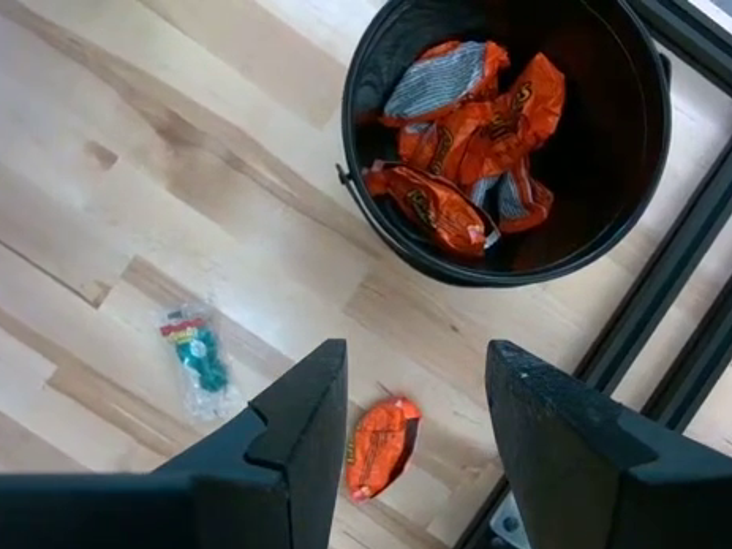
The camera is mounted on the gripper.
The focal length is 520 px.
<question>Horizontal and vertical move so the jaws point at the orange-red candy at (x=381, y=442)? I need it in centimetres. Answer in a sentence.</question>
<answer>That's 1.0 cm left and 15.2 cm down.</answer>
<question>how far in front of the tool tip is the orange-red candy at (x=381, y=442), along the approach
I need it in centimetres. Tell me briefly.</question>
<answer>Approx. 17.2 cm.</answer>
